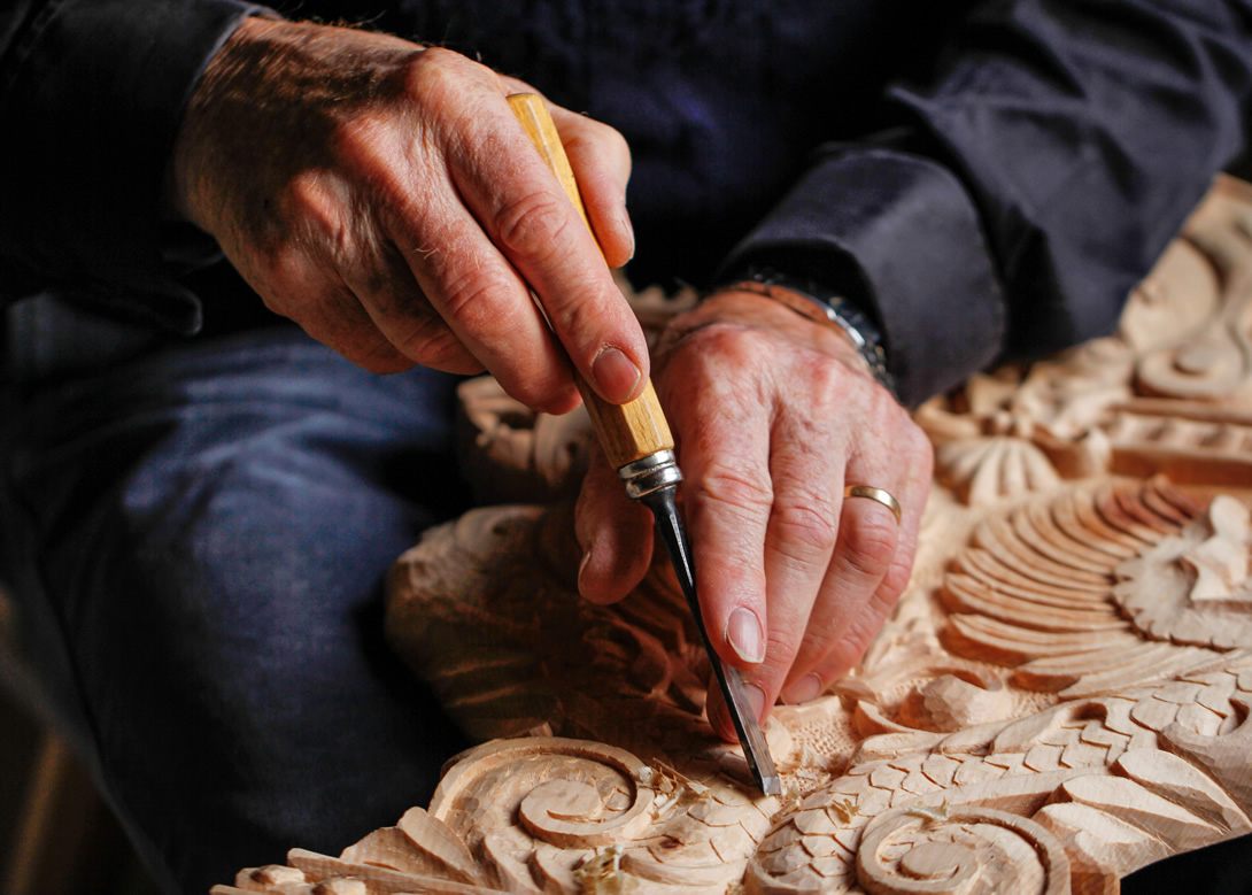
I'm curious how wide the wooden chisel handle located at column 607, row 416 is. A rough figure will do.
about 2 centimeters
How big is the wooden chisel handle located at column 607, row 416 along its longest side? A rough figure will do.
about 11 centimeters
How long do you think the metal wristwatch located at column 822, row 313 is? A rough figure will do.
about 7 centimeters
